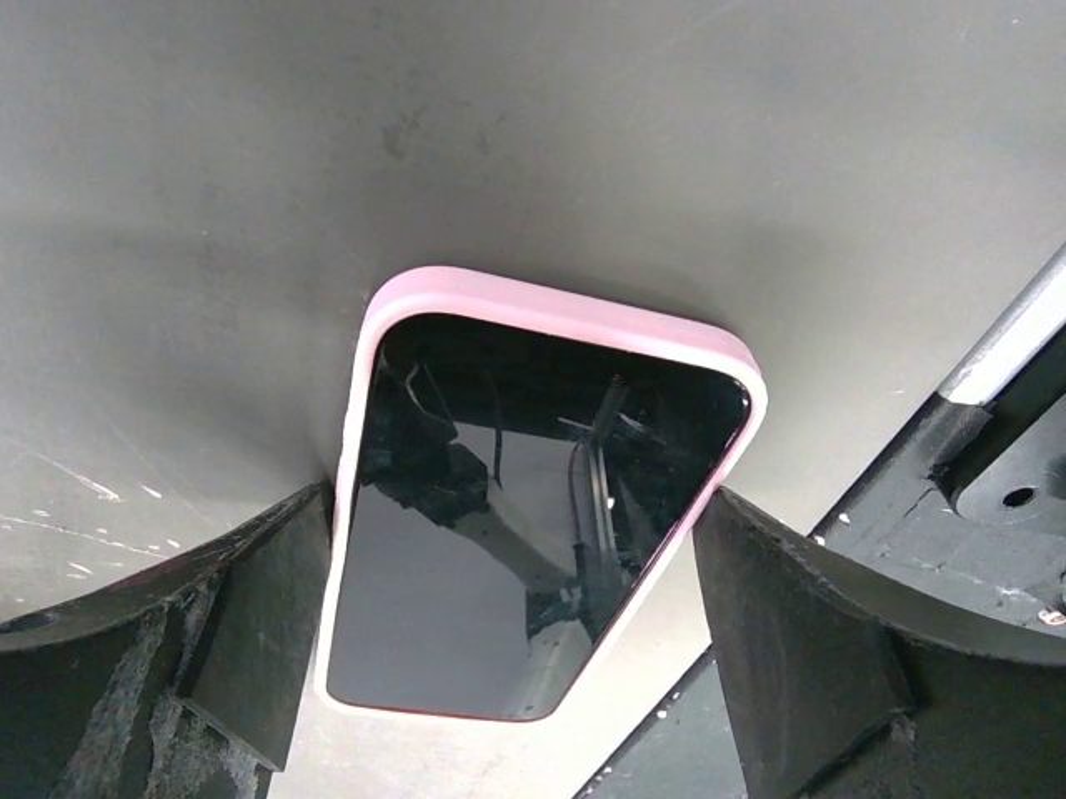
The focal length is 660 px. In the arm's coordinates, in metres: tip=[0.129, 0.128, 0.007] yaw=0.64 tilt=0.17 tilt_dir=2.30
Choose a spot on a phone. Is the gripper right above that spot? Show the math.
Phone: pixel (538, 433)
Where the gripper would land: (516, 493)
Offset right in the image ≈ 0.005 m
Offset up in the image ≈ 0.028 m
Image right, in the arm's axes = (cos(yaw), sin(yaw)) = (cos(0.64), sin(0.64)) = (0.802, 0.597)
Image up, in the arm's axes = (-sin(yaw), cos(yaw)) = (-0.597, 0.802)
Move = offset right · image right + offset up · image up = 0.005 · (0.802, 0.597) + 0.028 · (-0.597, 0.802) = (-0.013, 0.025) m
Target = tip + move = (0.129, 0.128) + (-0.013, 0.025) = (0.116, 0.153) m
Length of the move = √((-0.013)² + 0.025²) = 0.028 m
Lined up (within 0.02 m)? 0.028 ≥ 0.02, so no
